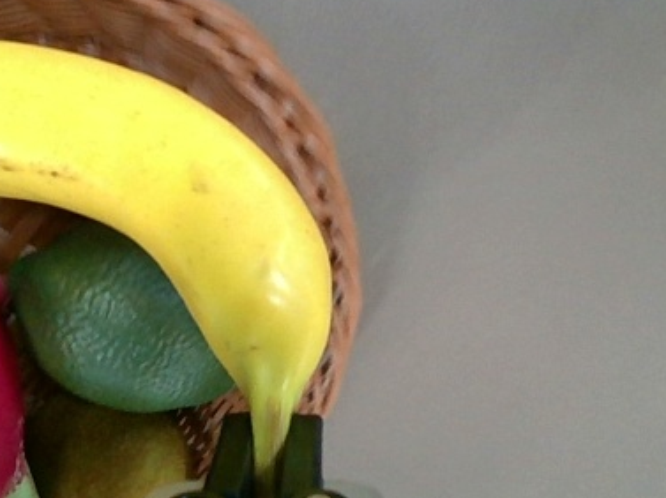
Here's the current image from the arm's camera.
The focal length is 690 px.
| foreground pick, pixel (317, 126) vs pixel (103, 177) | pixel (103, 177) |
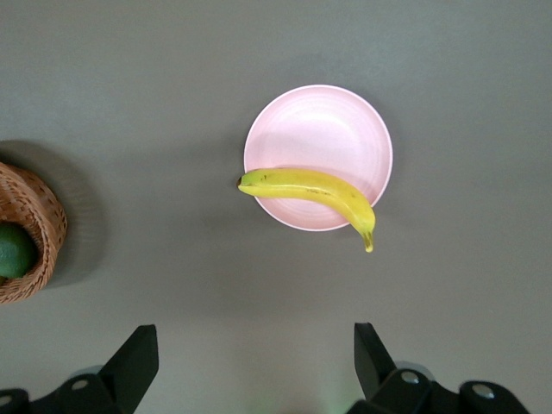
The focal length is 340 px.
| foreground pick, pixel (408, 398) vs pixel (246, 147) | pixel (408, 398) |
